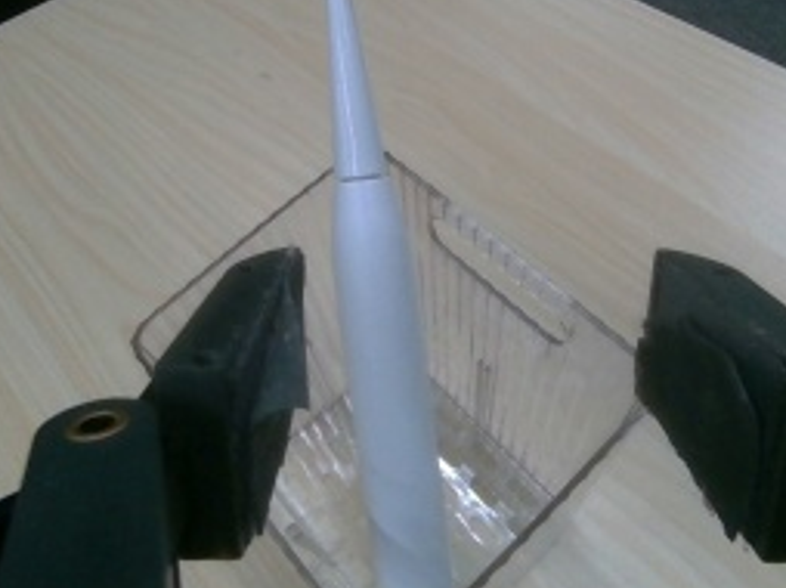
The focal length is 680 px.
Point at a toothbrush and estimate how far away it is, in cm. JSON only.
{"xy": [379, 298], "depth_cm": 19.0}
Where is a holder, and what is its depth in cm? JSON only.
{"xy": [518, 345], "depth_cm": 20.2}
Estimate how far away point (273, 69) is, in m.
0.414
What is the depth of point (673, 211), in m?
0.328
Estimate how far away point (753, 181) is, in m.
0.336
